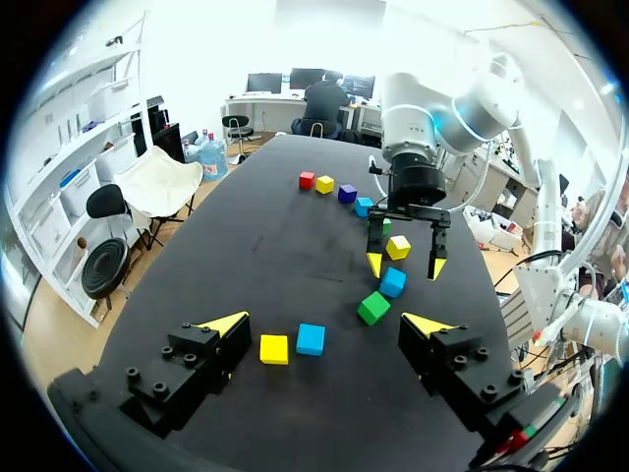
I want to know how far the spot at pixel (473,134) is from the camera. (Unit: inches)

8.9 in

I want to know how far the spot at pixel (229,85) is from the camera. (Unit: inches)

84.6 in

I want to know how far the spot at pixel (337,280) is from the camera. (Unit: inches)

12.5 in

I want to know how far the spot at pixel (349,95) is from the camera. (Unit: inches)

88.3 in

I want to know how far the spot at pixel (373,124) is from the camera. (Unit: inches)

101.3 in

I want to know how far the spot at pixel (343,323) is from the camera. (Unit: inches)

10.5 in

